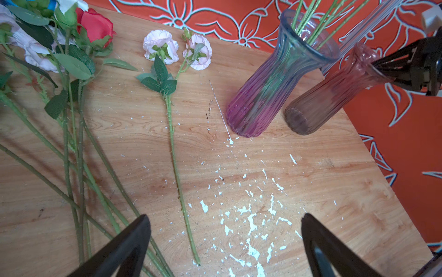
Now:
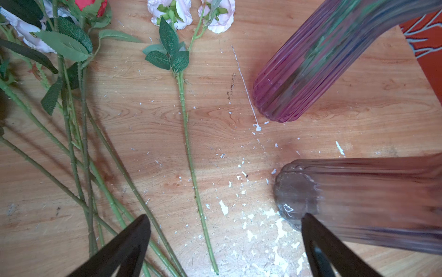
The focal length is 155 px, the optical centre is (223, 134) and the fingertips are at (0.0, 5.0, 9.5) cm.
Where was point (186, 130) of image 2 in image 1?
[172, 141]
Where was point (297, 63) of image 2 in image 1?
[255, 94]
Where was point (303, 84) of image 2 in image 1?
[261, 109]
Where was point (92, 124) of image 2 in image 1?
[86, 132]
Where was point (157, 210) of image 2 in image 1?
[143, 210]
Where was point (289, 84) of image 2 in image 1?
[251, 108]
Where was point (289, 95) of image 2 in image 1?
[252, 117]
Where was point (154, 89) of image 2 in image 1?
[144, 107]
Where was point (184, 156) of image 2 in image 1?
[169, 163]
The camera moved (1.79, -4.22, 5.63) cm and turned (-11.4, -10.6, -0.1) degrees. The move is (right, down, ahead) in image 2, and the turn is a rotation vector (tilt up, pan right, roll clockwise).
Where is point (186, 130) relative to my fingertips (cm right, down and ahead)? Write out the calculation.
In image 1: (172, 141)
Lens distortion: small
Without the rotation = (172, 141) rotated by (11.4, 10.6, 0.1) degrees = (202, 110)
Shift in y = 110 − 130 = -20 px
Pixels from centre = 110 − 134 = -24 px
Depth = (focal length × move down − pixels from centre × move ahead) / shift = (155 × (-4.22) − (-24) × 5.63) / (-20) = (-654.1 − (-135.12)) / (-20) = -518.98 / (-20) = 25.9 cm
Right of the camera ≈ -6.3 cm
Down from the camera ≈ -0.5 cm
From the fingertips = (right, down, depth) − fingertips = (-6.3, -0.5, 25.9) − (0.0, 5.0, 9.5) = (-6.3, -5.5, 16.4) cm
Between the fingers? no
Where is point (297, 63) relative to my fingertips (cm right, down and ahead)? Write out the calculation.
In image 1: (255, 94)
Lens distortion: small
Without the rotation = (255, 94) rotated by (11.4, 10.6, 0.1) degrees = (291, 55)
Shift in y = 55 − 63 = -8 px, too small to triangulate
Depth by eye ≈ 20.0 cm
Right of the camera ≈ 9.5 cm
Down from the camera ≈ -8.5 cm
From the fingertips = (right, down, depth) − fingertips = (9.5, -8.5, 20.0) − (0.0, 5.0, 9.5) = (9.5, -13.5, 10.5) cm
Between the fingers? no
